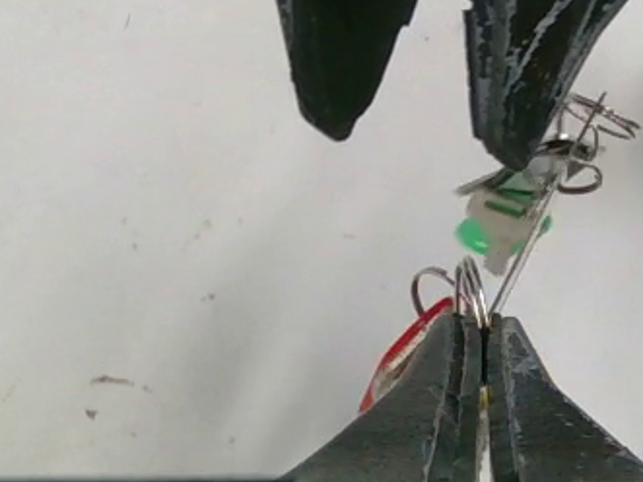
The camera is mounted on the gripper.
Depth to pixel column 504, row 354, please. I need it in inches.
4.6 in
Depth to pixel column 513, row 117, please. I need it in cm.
13.0 cm
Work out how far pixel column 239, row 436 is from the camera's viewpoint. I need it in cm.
36.4 cm
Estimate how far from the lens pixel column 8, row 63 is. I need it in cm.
49.0 cm
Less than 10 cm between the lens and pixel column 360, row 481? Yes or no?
yes
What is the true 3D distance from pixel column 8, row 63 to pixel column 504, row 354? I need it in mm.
432 mm
